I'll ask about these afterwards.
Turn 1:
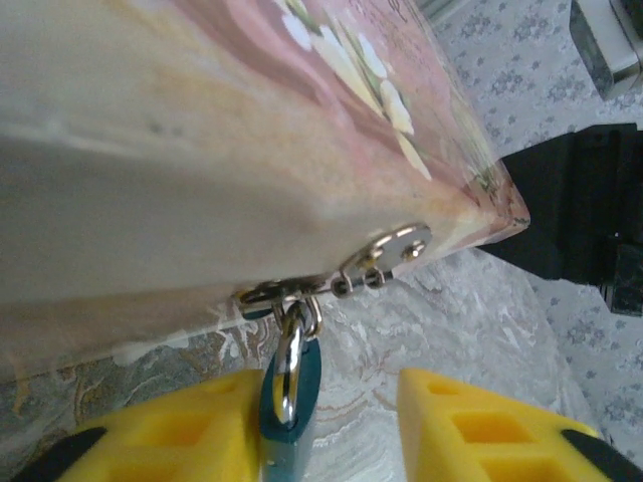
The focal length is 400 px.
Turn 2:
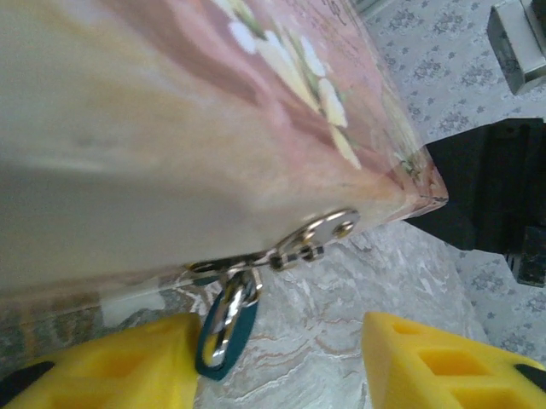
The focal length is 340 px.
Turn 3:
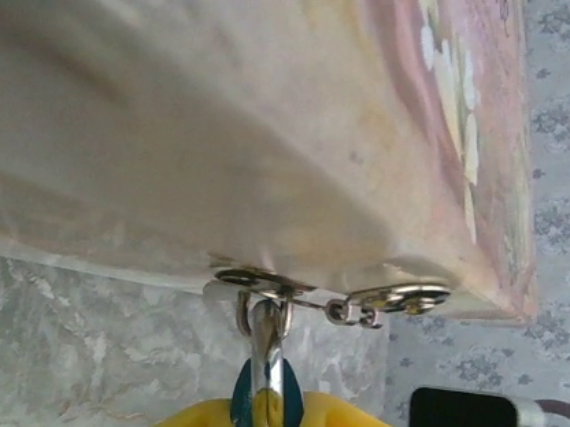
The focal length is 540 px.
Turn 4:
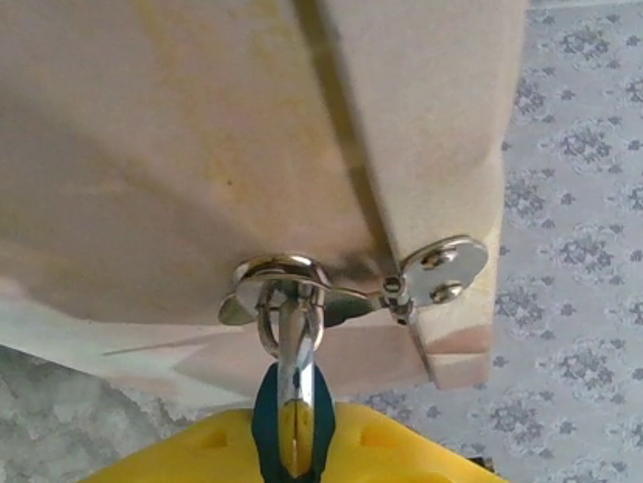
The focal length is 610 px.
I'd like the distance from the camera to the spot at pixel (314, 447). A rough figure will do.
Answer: 8 centimeters
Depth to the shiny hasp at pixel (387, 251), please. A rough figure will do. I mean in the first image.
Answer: 7 centimeters
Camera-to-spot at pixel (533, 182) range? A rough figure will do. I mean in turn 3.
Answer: 63 centimeters
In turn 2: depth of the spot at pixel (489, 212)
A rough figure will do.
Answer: 16 centimeters
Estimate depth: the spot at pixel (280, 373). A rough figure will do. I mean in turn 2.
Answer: 15 centimeters
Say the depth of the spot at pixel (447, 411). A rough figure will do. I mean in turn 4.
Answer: 66 centimeters
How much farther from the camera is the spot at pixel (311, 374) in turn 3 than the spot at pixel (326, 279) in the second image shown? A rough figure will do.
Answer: 15 centimeters
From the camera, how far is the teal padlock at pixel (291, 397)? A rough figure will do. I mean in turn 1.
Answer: 7 centimeters
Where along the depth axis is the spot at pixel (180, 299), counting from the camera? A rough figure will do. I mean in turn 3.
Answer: 21 centimeters
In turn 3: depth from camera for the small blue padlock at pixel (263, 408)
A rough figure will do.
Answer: 8 centimeters
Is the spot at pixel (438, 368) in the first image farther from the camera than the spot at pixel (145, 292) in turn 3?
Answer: Yes
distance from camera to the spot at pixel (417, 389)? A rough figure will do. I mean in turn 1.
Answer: 8 centimeters
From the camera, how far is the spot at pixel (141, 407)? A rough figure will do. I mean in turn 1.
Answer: 7 centimeters
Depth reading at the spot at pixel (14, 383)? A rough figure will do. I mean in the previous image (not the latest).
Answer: 14 centimeters
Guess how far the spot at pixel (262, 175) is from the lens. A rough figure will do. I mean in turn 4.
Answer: 6 centimeters
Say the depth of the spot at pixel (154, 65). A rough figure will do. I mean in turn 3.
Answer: 4 centimeters
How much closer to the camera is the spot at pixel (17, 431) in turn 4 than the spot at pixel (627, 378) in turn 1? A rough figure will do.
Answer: 39 centimeters
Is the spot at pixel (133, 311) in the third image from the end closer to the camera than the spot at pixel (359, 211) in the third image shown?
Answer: No
